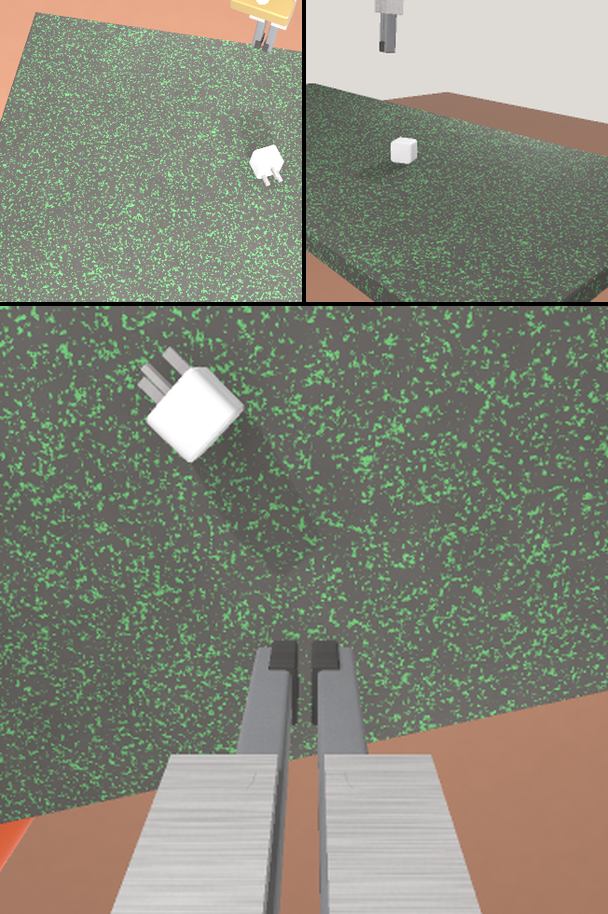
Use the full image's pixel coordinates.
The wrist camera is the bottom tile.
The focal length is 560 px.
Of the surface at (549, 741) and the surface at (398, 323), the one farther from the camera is the surface at (549, 741).
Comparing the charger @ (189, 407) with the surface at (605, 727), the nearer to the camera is the charger @ (189, 407).
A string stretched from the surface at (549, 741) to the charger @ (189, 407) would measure 151.6 cm.
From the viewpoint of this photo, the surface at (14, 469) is 34.7 cm away.
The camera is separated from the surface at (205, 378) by 28.6 cm.
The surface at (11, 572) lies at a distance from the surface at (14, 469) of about 7.0 cm.
